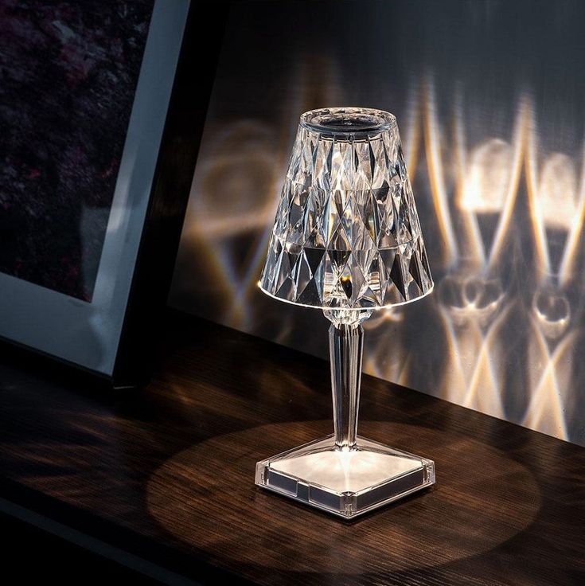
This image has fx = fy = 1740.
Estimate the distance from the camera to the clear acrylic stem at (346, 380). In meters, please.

~1.21 m.

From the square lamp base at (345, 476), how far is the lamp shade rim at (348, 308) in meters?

~0.12 m.

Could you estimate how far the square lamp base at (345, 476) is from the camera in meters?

~1.20 m.

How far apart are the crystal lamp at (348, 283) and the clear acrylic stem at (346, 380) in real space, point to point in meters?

~0.09 m.

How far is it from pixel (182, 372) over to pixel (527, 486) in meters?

~0.32 m.

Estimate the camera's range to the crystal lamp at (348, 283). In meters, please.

~1.15 m.

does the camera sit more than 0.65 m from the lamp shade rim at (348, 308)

Yes.

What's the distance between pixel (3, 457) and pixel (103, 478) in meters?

~0.08 m.

